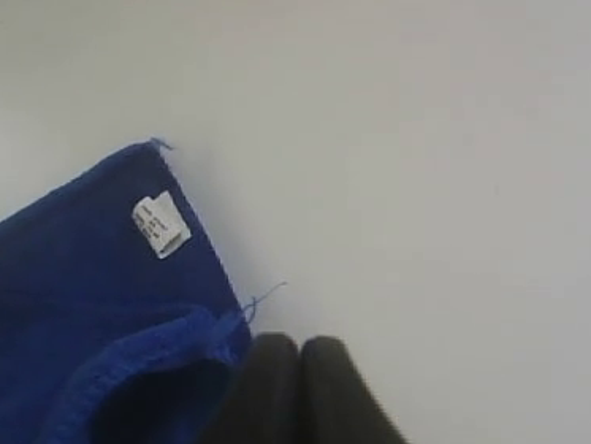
Along the tool axis, the white label seen at column 159, row 221 sits beyond the tool tip by 211 mm.
In the left-right direction, the white label seen at column 159, row 221 is displaced from the claw by 56 mm to the left.
In this image, the blue towel seen at column 24, row 381 sits on the gripper's left.
The fingertips would draw even with the blue towel seen at column 24, row 381 after a forward move of 177 mm.
